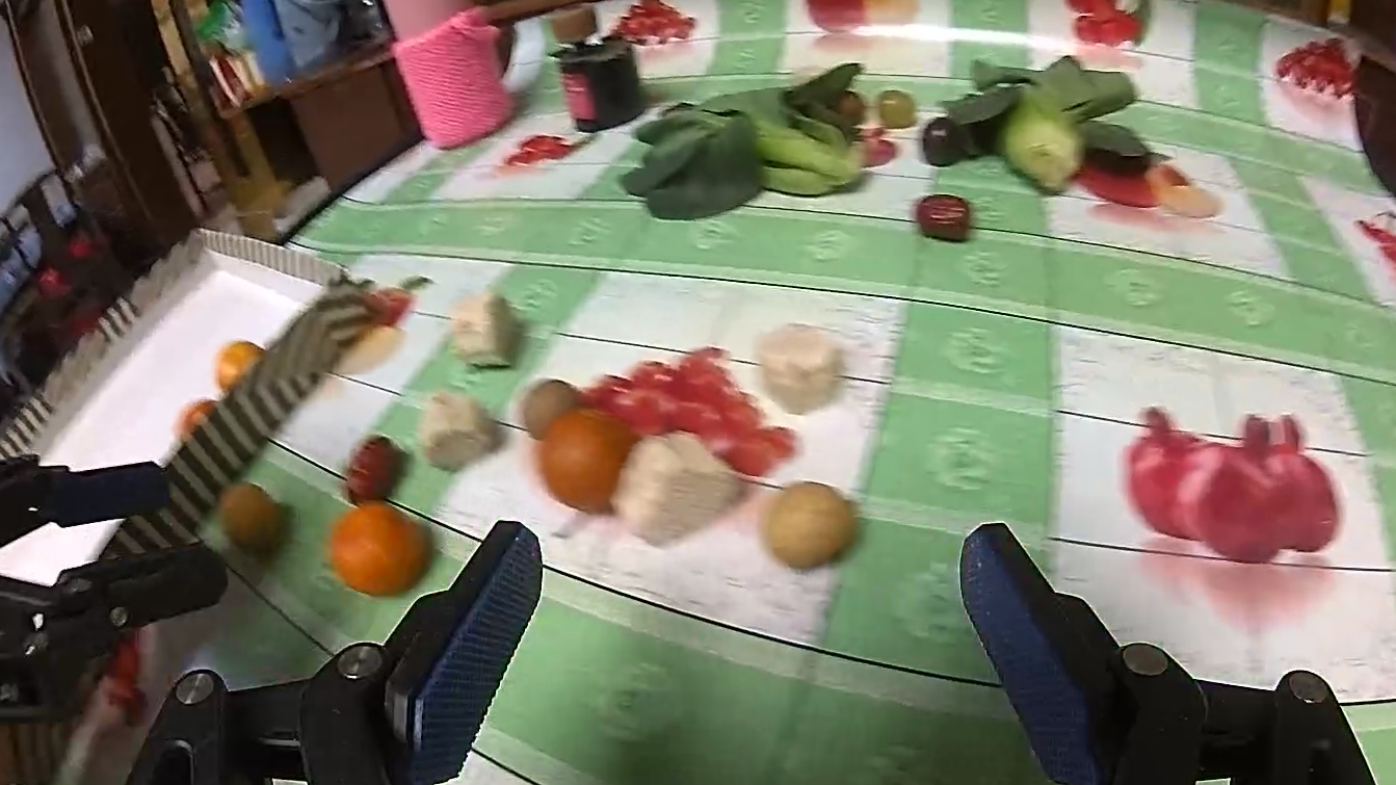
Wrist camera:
Could you tell me the width of the small tan round fruit at (809, 522) (m)?
Answer:
0.023 meters
Can you measure the small tan round fruit at (809, 522) to the tangerine at (375, 550) (m)?
Answer:
0.128 meters
